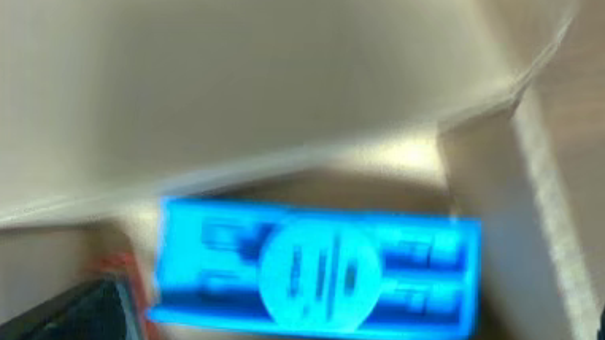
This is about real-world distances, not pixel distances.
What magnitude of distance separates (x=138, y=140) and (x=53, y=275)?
0.251ft

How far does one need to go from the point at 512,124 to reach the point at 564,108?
4.96 inches

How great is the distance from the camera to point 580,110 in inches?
11.26

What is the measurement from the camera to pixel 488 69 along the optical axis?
0.187 m

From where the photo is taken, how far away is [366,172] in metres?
0.278

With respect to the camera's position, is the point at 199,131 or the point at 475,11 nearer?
the point at 475,11

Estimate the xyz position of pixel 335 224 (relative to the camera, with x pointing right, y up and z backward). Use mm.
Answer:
(16, -24, -234)

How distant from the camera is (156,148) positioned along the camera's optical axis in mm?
275

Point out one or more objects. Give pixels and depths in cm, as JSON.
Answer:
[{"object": "blue rectangle", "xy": [313, 272], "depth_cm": 23.4}, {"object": "box wall", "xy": [211, 15], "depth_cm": 28.0}]

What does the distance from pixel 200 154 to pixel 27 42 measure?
0.350 feet

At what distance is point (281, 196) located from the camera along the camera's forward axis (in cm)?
27.6

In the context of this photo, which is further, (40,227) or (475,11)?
(40,227)

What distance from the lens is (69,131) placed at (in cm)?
27.4

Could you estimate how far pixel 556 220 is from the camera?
0.586 feet

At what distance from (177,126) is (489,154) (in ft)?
0.519

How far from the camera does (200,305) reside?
9.43 inches

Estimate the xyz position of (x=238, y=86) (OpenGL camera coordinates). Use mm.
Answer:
(-33, 45, -278)

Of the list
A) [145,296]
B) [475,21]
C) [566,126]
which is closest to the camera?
[475,21]
